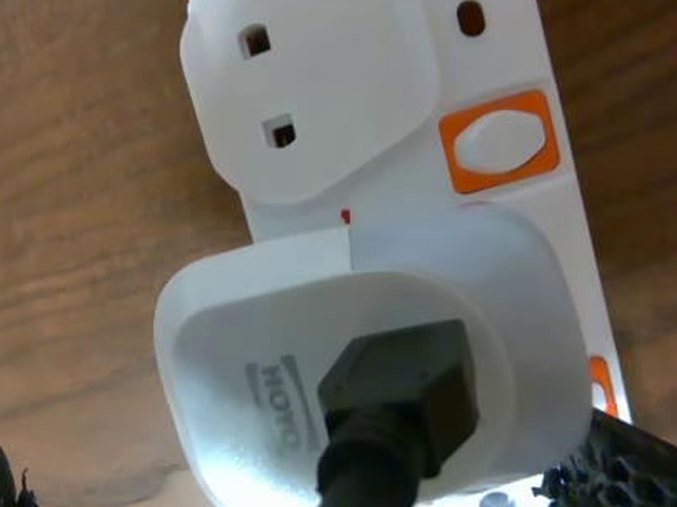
> Relative to my gripper, is the orange switch at (499,140) on the left or the right?
Options: left | right
right
> distance from fingertips to the strip at (304,77)?
Options: 74 millimeters | 42 millimeters
74 millimeters
> I want to point straight at the white adapter at (235,337). In my camera view, up or down?
Options: down | up
up
> Tell me the sideways offset of the white adapter at (235,337) relative to the end effector. (Unit: mm) Roughly is fine.
Left: 4 millimeters.
> What distance along the pointing axis separates the jaws from the orange switch at (499,140)?
Options: 216 millimeters | 114 millimeters | 60 millimeters | 31 millimeters
31 millimeters
> In the end effector frame, what up/down move lines me up with the orange switch at (499,140)?
Options: down: 52 millimeters | up: 52 millimeters
up: 52 millimeters
